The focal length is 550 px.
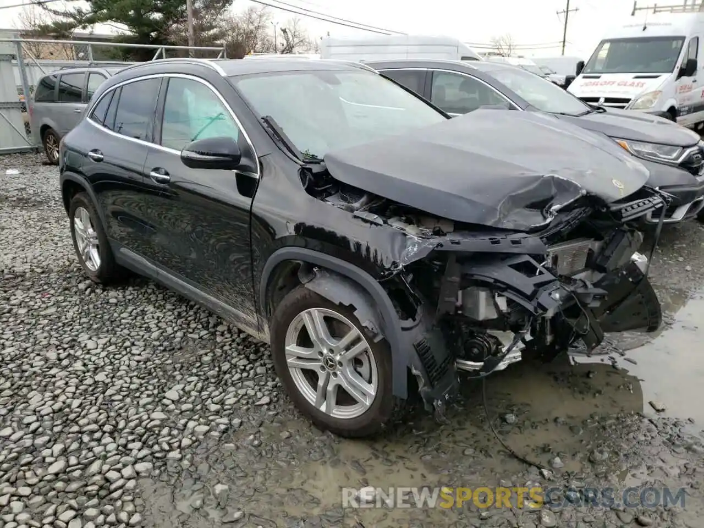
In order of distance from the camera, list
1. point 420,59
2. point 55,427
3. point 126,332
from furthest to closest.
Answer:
point 420,59 > point 126,332 > point 55,427

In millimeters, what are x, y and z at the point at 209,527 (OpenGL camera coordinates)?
(-612, -1133, -2354)

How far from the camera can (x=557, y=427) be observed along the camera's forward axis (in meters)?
2.91

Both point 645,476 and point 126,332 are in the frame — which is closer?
point 645,476

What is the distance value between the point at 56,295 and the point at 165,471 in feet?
9.04

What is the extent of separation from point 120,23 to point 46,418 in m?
35.2

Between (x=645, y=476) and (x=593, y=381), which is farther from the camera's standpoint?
(x=593, y=381)

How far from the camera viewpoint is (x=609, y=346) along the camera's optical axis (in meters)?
3.72

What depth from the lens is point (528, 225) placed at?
246cm

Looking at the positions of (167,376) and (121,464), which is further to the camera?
(167,376)

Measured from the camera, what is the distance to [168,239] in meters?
3.73

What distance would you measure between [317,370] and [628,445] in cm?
163

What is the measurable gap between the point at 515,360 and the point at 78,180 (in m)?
3.86

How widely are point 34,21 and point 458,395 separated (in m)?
46.7

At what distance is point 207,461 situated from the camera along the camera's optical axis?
8.95ft

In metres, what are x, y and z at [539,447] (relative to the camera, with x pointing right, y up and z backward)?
(0.95, -0.93, -2.76)

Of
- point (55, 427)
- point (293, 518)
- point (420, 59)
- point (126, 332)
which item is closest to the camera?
point (293, 518)

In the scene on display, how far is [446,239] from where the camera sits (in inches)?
92.0

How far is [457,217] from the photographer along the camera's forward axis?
7.88ft

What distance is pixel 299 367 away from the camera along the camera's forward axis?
9.58 feet

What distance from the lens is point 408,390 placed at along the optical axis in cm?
248

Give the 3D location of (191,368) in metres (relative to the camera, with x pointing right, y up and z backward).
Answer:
(-1.05, -0.68, -3.55)

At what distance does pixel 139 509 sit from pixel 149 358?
1390 mm
